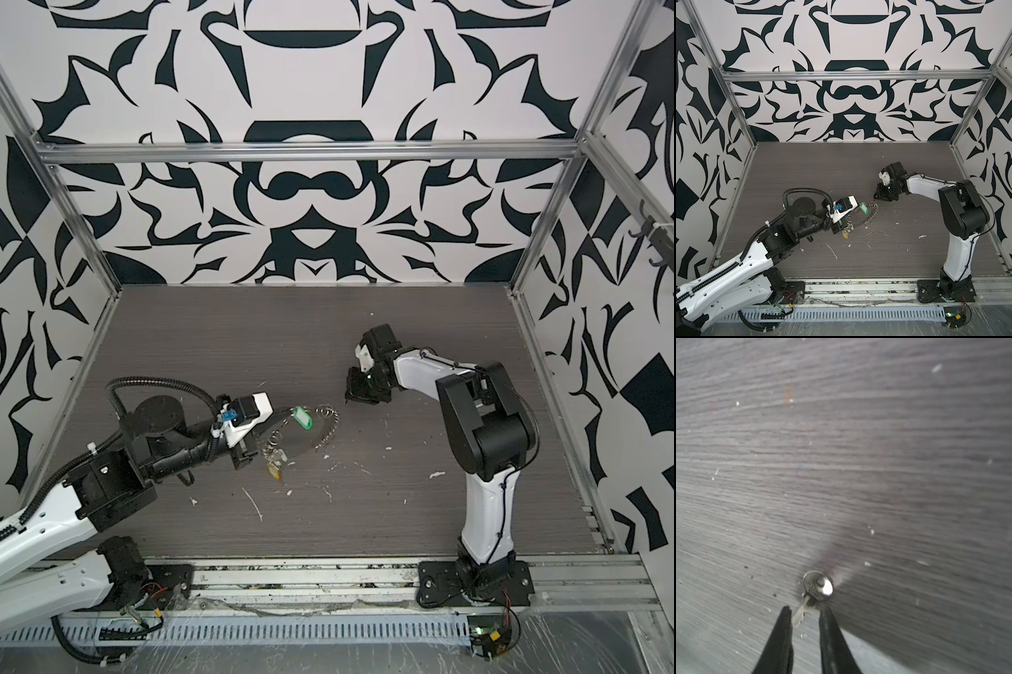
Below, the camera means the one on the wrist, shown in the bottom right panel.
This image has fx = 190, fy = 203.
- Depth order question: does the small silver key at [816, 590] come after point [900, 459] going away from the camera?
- yes
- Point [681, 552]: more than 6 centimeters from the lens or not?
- yes
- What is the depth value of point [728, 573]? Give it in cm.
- 11.6 centimeters
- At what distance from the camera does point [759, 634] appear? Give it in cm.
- 11.7 centimeters
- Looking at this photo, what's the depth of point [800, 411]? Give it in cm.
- 8.5 centimeters
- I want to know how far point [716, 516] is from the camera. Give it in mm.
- 111 millimeters
